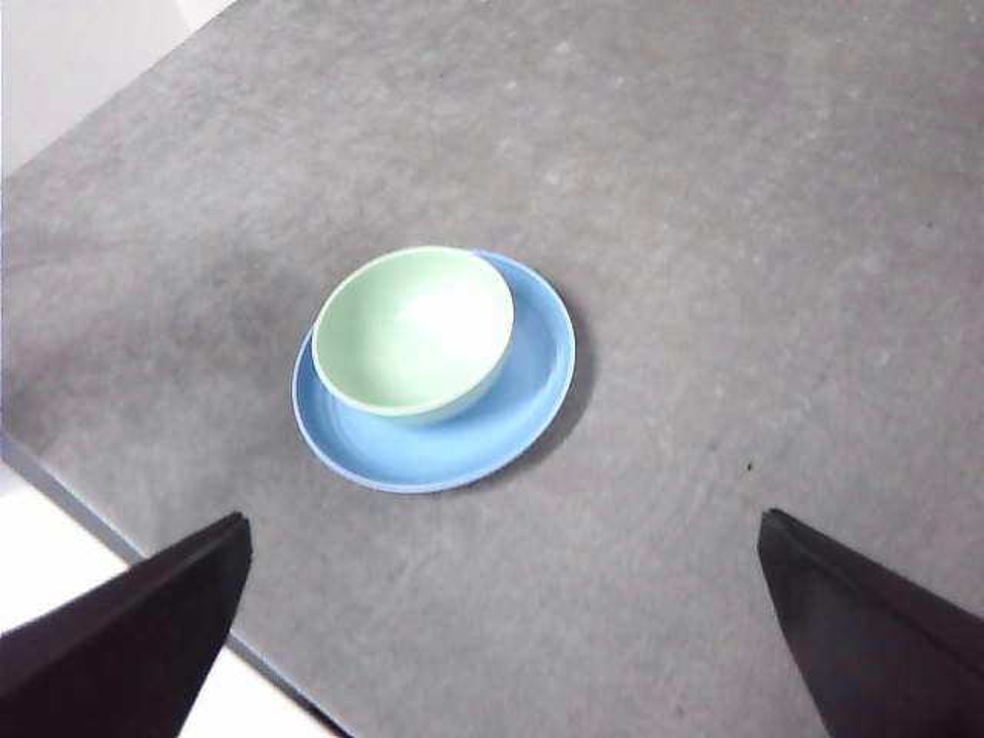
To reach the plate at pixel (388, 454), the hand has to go left.
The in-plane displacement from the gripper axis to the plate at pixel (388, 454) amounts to 7.8 cm left and 15.0 cm down.
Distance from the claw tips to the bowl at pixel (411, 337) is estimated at 38.8 cm.
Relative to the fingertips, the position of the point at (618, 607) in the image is lower.
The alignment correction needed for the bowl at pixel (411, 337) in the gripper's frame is 6.8 cm left and 8.9 cm down.
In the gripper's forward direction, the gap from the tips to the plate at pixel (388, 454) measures 30.7 cm.
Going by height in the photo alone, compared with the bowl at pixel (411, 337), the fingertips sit lower.
